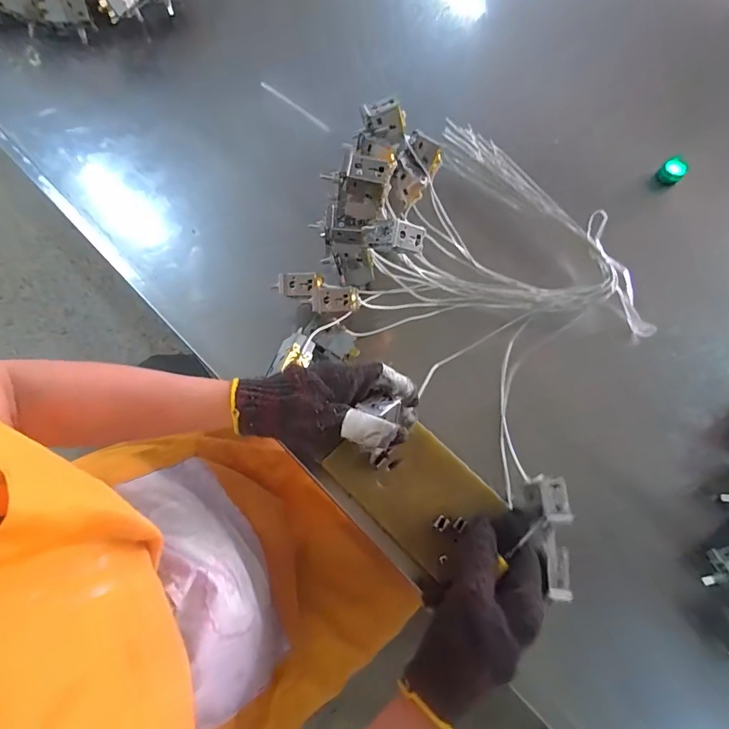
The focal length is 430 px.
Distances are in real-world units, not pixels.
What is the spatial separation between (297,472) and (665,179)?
643 mm

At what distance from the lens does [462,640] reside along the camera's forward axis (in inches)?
11.88

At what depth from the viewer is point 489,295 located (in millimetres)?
490

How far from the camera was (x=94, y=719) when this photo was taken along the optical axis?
0.623 feet

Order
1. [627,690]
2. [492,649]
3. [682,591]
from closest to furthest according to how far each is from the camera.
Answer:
[492,649]
[682,591]
[627,690]

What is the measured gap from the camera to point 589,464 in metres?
0.518

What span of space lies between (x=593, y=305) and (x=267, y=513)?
1.521ft

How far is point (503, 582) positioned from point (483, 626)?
4.0 centimetres

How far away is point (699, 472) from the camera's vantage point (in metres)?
0.450

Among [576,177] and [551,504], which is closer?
[551,504]

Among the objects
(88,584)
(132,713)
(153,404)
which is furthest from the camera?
(153,404)

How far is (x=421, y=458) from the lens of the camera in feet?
1.409

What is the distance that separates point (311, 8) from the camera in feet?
4.664

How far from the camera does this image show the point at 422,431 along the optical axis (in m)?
0.439

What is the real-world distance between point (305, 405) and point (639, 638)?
0.526 meters

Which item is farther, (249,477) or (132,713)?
(249,477)

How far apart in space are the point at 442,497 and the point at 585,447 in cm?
23.1

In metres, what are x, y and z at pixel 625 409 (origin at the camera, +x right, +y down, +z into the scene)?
(0.315, 0.054, 0.516)

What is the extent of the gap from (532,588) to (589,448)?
26.0 centimetres

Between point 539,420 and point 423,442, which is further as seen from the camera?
point 539,420

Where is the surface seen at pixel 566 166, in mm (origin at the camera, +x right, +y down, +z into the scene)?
(744, -728, 1580)

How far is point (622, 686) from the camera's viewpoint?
50.0 cm

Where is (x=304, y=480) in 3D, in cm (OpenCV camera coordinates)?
(-8.2, 15.7, 58.3)
